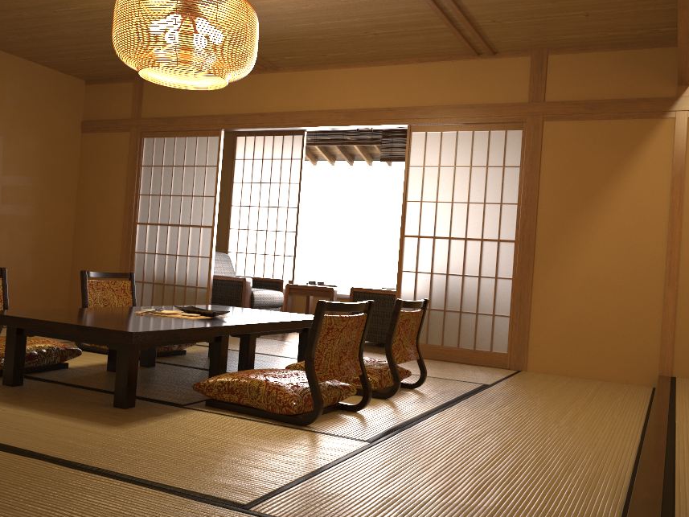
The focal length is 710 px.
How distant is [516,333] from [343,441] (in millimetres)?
3018

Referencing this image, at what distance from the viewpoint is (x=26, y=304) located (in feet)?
23.1

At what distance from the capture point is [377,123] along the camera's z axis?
6131mm

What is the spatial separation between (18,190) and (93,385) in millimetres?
4008

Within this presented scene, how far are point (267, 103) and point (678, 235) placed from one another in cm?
367

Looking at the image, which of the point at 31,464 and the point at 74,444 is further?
the point at 74,444

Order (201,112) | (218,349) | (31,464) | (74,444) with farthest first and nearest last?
(201,112) > (218,349) > (74,444) > (31,464)

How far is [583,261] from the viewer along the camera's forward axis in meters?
5.39

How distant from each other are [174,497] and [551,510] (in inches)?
44.3

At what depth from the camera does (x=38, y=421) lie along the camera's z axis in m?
2.78

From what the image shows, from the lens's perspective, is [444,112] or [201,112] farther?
[201,112]

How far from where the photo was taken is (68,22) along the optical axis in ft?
18.6

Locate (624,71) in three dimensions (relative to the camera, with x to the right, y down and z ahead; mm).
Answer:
(2070, -1381, 5322)

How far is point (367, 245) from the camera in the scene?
1458cm

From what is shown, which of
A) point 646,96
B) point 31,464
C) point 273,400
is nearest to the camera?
point 31,464

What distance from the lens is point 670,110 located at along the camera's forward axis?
203 inches

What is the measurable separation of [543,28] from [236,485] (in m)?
4.14

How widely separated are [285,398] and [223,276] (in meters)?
4.20

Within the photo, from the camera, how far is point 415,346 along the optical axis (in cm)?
422

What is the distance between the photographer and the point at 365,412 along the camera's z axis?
3.45m

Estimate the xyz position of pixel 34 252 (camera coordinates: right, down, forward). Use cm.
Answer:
(-312, -6, 711)

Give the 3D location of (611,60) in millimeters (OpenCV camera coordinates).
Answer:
(1992, -1477, 5365)

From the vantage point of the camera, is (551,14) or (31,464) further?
(551,14)
